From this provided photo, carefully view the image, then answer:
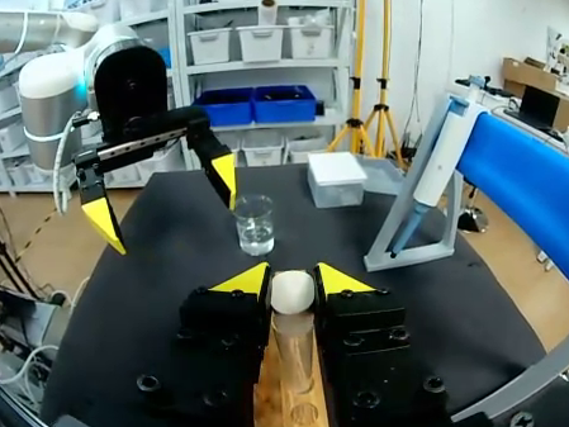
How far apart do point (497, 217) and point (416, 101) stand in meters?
1.351

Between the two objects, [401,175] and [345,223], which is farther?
[401,175]

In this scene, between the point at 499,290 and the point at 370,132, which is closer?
the point at 499,290

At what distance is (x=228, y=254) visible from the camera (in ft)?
1.474

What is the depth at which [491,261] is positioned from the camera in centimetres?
127.5

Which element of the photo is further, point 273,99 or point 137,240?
point 273,99

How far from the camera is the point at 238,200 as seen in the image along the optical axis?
43.5 cm

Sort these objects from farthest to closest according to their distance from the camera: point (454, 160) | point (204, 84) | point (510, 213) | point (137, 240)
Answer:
point (204, 84)
point (137, 240)
point (454, 160)
point (510, 213)

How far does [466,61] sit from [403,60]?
2.766 feet

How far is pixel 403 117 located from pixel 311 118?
116.4 centimetres

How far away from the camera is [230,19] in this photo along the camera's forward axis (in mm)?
1638

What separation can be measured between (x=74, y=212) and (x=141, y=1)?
1.772 metres

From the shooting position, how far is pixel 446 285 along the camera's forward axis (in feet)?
1.162

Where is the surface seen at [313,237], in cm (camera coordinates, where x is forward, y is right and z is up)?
(47.6, 5.1, -4.3)

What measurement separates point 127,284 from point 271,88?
2053 mm

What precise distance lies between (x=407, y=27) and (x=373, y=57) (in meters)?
0.478

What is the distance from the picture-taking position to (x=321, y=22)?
1269mm

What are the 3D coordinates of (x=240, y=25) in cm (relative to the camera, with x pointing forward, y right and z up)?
(167.9, -36.5, 143.0)

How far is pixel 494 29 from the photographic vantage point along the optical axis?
171.4 cm

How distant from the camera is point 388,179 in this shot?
0.572 metres

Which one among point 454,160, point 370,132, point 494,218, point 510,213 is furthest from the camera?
point 370,132

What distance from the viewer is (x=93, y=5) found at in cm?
110.1

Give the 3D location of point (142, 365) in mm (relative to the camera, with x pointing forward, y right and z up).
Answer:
(271, -182, -206)
